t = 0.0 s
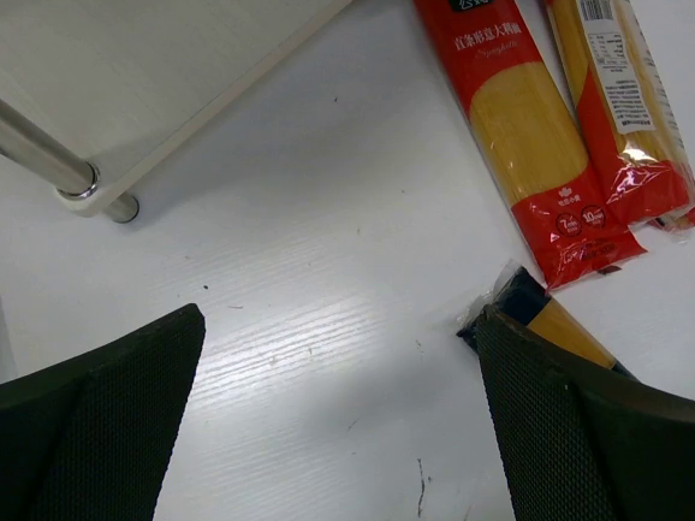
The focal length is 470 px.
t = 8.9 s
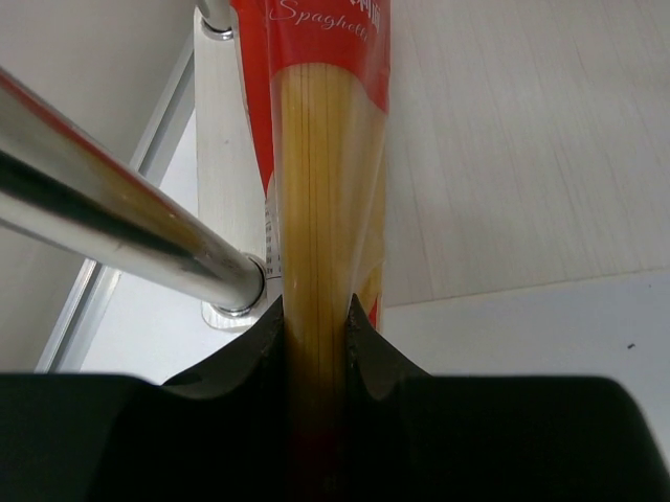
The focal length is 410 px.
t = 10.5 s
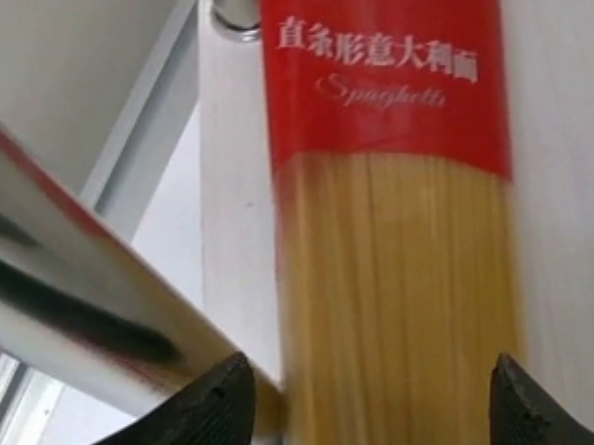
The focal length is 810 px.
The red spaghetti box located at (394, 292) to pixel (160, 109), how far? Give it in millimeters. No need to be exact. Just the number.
227
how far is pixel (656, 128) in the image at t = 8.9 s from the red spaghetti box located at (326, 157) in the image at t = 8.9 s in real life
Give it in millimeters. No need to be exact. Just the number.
167
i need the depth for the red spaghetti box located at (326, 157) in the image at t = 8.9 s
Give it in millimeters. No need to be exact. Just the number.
121
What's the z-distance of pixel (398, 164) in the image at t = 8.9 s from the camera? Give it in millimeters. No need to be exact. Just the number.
197
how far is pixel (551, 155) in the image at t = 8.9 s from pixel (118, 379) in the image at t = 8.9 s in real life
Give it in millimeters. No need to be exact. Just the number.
202
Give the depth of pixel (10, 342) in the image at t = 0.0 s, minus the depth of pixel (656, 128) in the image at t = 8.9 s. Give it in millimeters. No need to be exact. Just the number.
182
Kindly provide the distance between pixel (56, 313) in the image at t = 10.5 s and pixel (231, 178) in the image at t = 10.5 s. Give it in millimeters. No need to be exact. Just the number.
157
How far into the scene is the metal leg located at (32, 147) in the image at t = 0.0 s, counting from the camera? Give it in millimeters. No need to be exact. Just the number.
259
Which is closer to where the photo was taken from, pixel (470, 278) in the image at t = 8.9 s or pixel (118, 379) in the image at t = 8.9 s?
pixel (118, 379) in the image at t = 8.9 s
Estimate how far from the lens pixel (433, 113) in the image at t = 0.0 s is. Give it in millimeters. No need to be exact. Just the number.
409
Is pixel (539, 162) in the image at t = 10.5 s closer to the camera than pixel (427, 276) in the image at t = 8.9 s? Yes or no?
no
